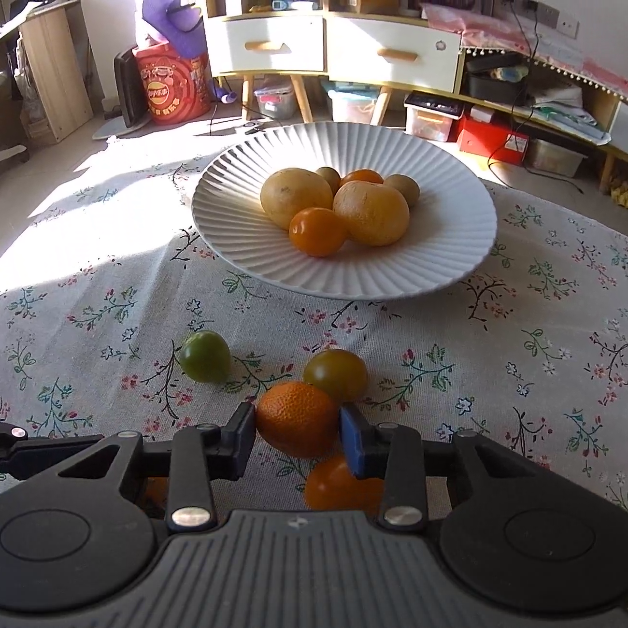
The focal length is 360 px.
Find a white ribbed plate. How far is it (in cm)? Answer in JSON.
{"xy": [448, 238], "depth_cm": 21.0}
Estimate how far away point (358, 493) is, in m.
0.13
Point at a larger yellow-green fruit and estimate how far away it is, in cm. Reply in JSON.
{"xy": [290, 190], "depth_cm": 21.5}
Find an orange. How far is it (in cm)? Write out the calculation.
Position in the image: (295, 413)
Opposite edges: (297, 381), (297, 457)
Span in pixels = 457 - 381 = 76 px
Actual span ~ 2.9 cm
Distance = focal length * actual span / span in pixels = 360 * 2.9 / 76 = 13.7 cm
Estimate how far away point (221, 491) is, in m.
0.15
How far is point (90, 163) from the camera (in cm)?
104.3
